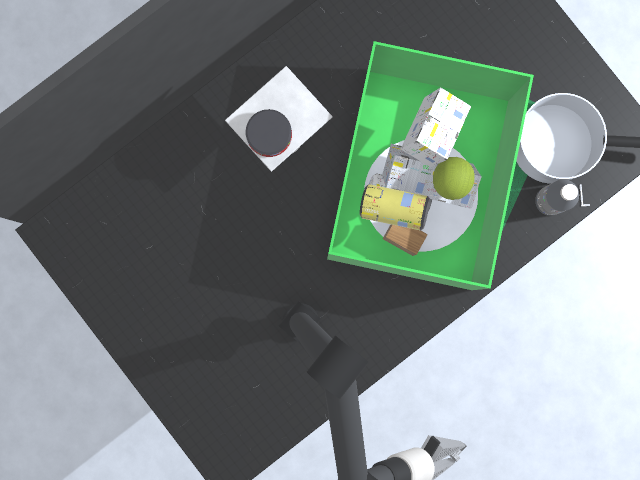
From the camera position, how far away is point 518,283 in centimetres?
270.6

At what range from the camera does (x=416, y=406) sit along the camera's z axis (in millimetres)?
2684

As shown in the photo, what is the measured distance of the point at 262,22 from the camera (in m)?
2.119

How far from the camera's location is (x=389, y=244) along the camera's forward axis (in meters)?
2.044

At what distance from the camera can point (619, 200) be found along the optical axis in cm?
272.2

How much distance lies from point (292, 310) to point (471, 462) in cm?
101.0

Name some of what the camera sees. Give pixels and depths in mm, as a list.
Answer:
- bottle (557, 197): 1919 mm
- box (436, 127): 1830 mm

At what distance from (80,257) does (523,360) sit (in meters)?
1.251

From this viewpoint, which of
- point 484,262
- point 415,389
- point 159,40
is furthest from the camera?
point 415,389

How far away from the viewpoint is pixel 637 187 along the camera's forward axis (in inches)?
107.24

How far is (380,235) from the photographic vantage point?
6.710ft

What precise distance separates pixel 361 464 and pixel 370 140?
845mm

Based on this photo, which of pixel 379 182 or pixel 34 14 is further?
pixel 34 14

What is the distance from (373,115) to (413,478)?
0.822m

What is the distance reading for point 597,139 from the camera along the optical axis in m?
2.016

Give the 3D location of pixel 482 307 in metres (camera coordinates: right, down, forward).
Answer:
(0.436, 0.181, 2.702)

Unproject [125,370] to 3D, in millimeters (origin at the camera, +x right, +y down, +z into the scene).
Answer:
(-392, 263, 2030)

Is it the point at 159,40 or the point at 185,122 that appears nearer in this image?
the point at 159,40
